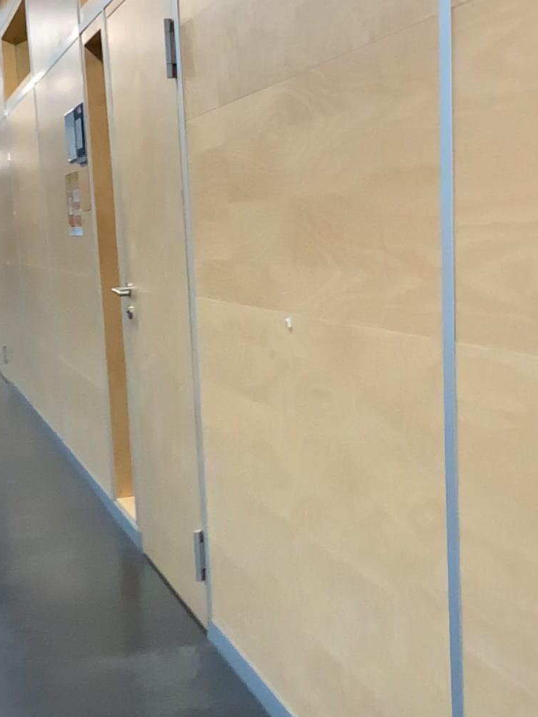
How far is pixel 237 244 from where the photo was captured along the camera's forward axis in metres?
2.88

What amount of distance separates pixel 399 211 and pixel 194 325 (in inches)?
59.7

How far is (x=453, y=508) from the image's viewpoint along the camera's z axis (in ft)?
6.12

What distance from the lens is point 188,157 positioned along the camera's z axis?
324 centimetres

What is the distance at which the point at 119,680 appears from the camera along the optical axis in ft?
10.5

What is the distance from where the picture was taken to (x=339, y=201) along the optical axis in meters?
2.21

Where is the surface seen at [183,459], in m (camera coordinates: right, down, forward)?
(-0.28, 0.33, 3.71)

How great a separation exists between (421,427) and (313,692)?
0.90 m

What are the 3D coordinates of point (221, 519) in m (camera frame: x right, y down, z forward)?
(-0.14, 0.46, 3.25)

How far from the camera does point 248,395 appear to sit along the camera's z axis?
291cm

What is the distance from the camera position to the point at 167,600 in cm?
388

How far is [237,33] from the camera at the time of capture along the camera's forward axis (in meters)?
2.73

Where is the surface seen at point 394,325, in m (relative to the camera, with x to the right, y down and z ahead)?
(0.22, -0.06, 2.03)

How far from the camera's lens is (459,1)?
171 centimetres
